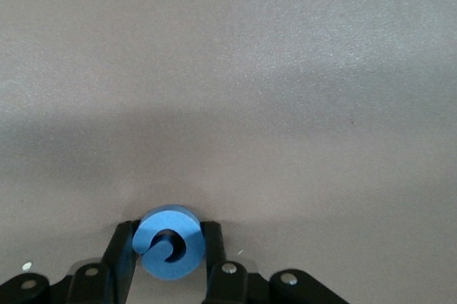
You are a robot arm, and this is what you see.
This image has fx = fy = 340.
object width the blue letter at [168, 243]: 0.030 m
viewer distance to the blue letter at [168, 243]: 0.146 m
